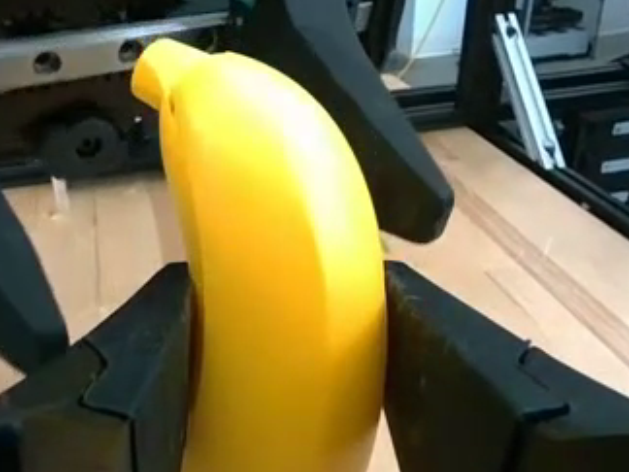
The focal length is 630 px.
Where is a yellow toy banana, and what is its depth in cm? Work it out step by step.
Position in the image: (263, 168)
Endpoints: (194, 287), (381, 267)
Size in pixels = √((381 − 194)² + (287 − 267)²) = 188 px
Physical size ≈ 2.7 cm
Distance = focal length × physical size ÷ size in pixels = 630 × 2.7 ÷ 188 = 9.0 cm
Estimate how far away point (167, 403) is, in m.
0.07
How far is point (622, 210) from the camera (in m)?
0.48
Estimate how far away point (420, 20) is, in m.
3.24
